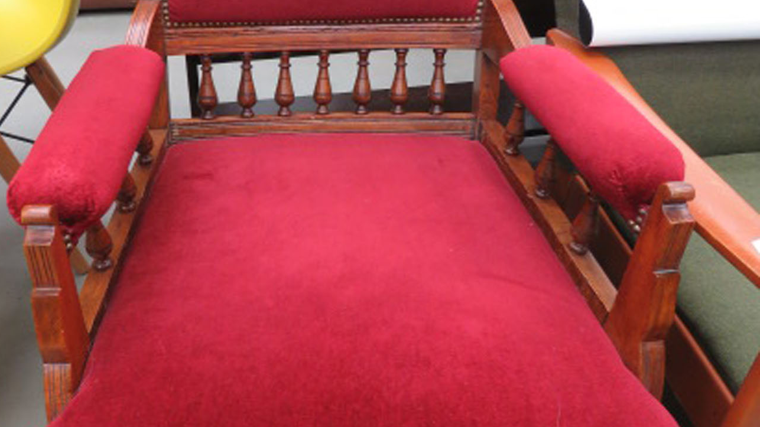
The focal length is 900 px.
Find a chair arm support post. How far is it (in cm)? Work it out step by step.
Position in the image: (652, 284)
Opposite edges: (633, 371), (674, 182)
Apparent span = sqrt((674 - 633)^2 + (371 - 182)^2) = 193 px
Actual span: about 17.7 cm
Distance = focal length * actual span / apparent span = 900 * 17.7 / 193 = 82.5 cm
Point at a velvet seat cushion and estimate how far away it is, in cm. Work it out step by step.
Position in the image: (345, 380)
Opposite edges: (80, 389), (629, 375)
Apparent span = sqrt((629 - 80)^2 + (389 - 375)^2) = 549 px
Actual span: about 48.7 cm
Distance = focal length * actual span / apparent span = 900 * 48.7 / 549 = 79.8 cm
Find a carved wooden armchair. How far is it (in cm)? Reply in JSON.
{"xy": [321, 225], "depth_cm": 98.3}
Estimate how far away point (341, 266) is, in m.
0.93
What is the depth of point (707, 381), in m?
0.96
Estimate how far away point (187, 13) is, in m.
1.13
